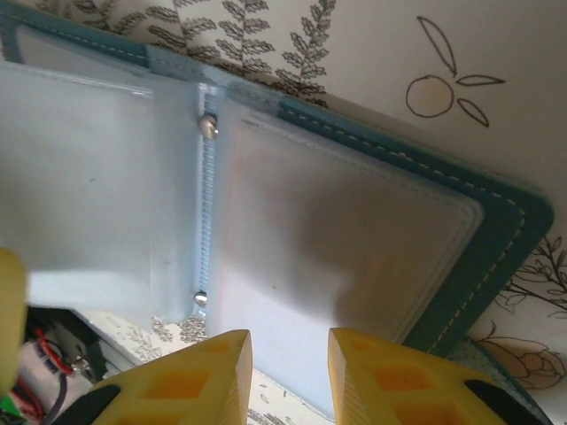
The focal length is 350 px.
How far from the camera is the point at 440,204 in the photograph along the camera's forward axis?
0.230 feet

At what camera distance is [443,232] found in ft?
0.236

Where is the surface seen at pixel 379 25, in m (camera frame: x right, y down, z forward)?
(0.017, -0.035, 0.064)

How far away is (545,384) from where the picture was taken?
0.079m

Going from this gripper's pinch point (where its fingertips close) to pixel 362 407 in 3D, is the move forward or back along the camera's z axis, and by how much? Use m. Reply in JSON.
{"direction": "back", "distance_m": 0.036}

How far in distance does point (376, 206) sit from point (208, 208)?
0.051 m

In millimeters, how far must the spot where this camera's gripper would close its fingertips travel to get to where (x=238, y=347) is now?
20

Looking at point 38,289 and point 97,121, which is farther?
point 38,289

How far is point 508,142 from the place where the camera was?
6.2cm

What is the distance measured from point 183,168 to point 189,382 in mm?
54

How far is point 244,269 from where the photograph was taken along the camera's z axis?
106 mm

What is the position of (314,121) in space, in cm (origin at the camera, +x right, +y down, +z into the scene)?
(0.6, -2.0, 7.7)

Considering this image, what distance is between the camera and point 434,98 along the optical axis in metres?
0.065

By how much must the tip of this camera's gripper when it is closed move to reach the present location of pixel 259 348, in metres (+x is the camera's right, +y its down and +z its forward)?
(-0.011, 0.013, 0.030)

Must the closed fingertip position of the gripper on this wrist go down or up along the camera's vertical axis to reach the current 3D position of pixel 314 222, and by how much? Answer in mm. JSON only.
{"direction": "up", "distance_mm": 33}

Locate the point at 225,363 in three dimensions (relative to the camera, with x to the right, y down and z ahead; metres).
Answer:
(-0.013, 0.031, 0.071)

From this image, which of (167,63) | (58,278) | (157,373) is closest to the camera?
(157,373)

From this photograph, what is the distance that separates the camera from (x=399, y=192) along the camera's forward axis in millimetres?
73

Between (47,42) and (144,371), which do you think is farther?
(47,42)

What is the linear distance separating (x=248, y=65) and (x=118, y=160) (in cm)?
4.2

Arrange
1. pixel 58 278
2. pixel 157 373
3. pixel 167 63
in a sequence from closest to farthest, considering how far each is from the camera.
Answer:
pixel 157 373 → pixel 167 63 → pixel 58 278

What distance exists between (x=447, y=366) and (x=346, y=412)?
2.2 cm

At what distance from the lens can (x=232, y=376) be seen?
6.6 cm

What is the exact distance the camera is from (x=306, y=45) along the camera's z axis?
2.86 inches

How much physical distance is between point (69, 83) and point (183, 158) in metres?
0.032

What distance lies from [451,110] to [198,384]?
73mm
